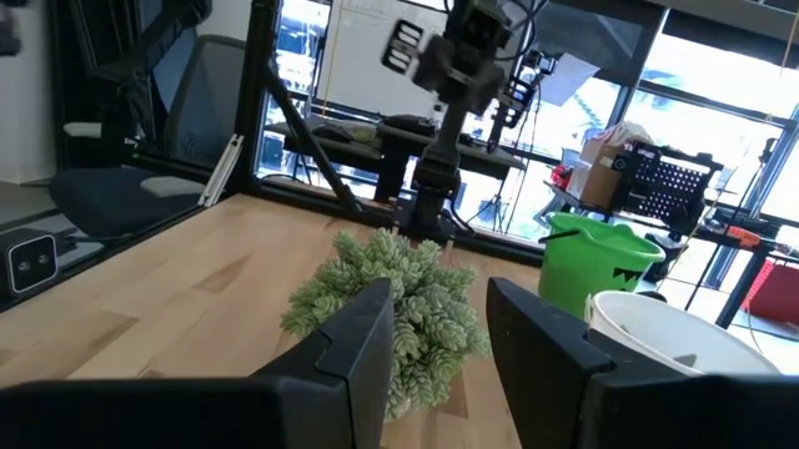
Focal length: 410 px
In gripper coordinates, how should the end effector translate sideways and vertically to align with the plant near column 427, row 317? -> right 0.4 centimetres, down 10.0 centimetres
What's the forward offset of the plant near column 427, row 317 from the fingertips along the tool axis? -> 14.1 centimetres
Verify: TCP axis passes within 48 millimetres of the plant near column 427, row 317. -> no
